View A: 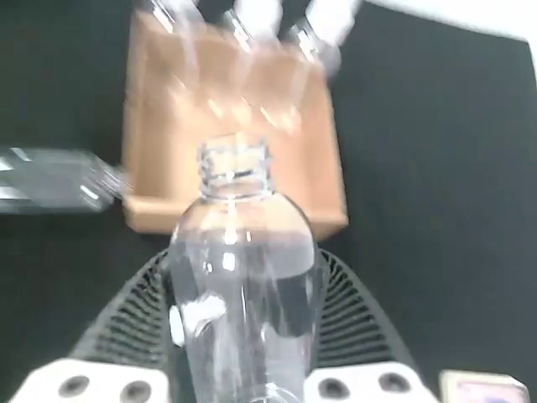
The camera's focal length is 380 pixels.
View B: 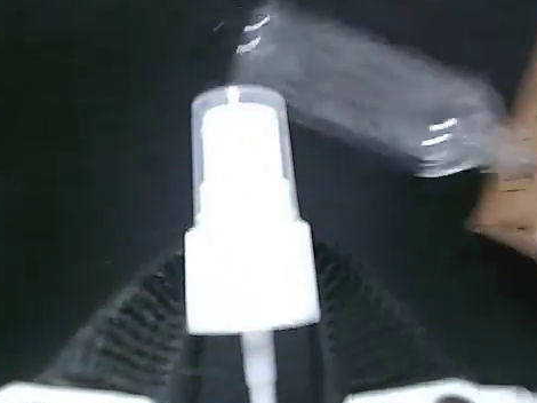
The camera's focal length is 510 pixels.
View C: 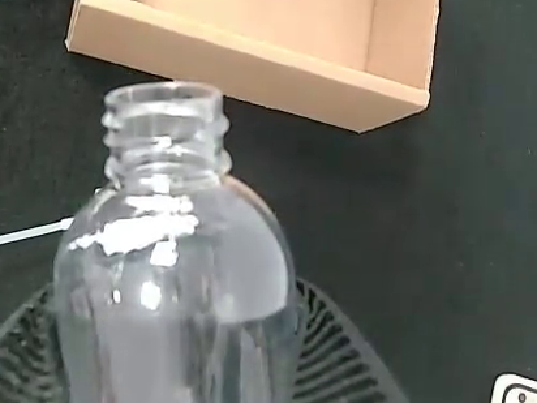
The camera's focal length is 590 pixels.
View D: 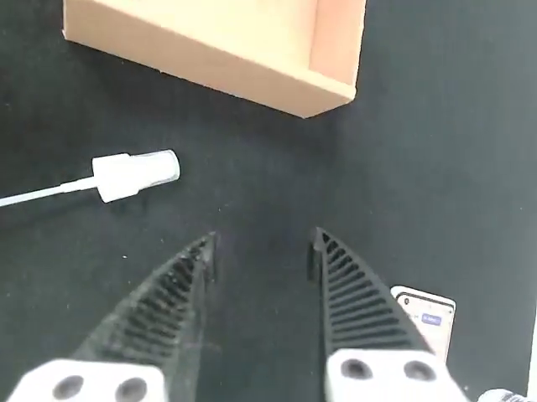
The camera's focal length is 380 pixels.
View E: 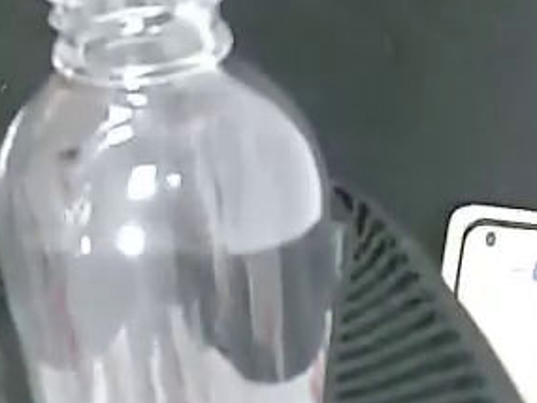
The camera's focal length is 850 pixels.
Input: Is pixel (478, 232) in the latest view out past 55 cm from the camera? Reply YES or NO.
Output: NO
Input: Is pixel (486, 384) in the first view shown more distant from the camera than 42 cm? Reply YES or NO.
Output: NO
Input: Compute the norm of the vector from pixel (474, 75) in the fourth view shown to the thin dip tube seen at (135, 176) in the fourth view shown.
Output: About 30.0 cm
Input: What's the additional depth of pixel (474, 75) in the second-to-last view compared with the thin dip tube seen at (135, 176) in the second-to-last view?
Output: About 13.5 cm
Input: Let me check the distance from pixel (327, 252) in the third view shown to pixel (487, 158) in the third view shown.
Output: About 10.9 cm
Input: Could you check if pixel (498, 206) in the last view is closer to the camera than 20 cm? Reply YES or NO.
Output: NO
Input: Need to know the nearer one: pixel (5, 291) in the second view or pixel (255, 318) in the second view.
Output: Pixel (255, 318) in the second view
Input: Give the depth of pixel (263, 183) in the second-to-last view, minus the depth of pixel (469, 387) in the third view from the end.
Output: -6.8 cm
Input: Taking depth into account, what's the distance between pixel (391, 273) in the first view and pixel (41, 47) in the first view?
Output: About 33.9 cm
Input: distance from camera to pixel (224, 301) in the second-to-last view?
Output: About 23.2 cm
